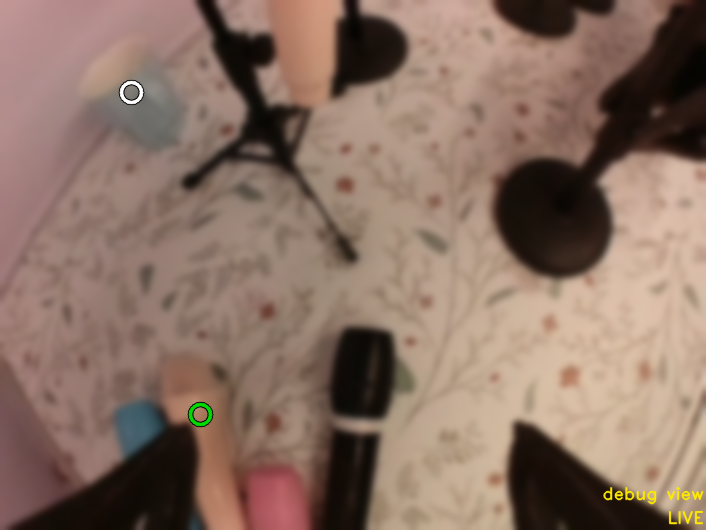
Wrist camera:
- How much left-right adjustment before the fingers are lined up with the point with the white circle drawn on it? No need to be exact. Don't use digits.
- left: twenty centimetres
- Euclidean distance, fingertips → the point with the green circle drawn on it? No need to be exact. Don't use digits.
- nineteen centimetres
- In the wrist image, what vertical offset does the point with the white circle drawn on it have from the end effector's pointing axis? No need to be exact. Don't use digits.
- up: ten centimetres
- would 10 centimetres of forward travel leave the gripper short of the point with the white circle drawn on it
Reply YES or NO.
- YES
